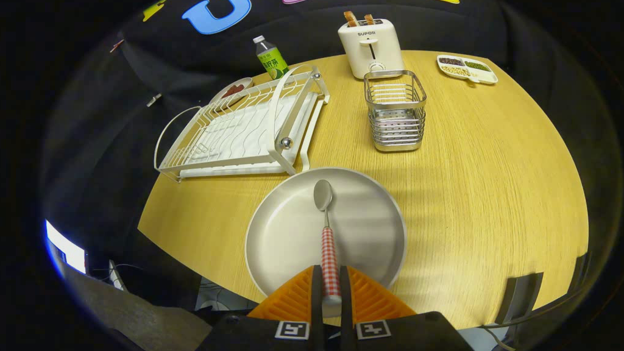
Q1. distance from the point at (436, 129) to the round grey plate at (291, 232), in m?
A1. ~0.279 meters

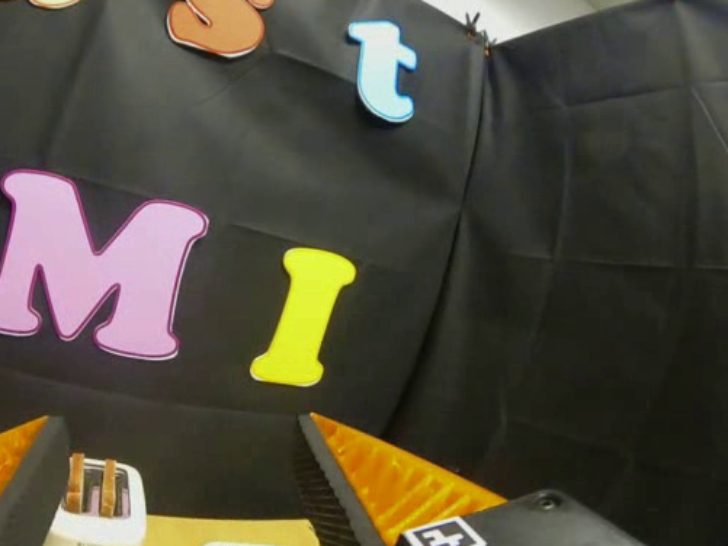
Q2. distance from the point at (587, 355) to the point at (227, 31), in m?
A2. ~0.985 meters

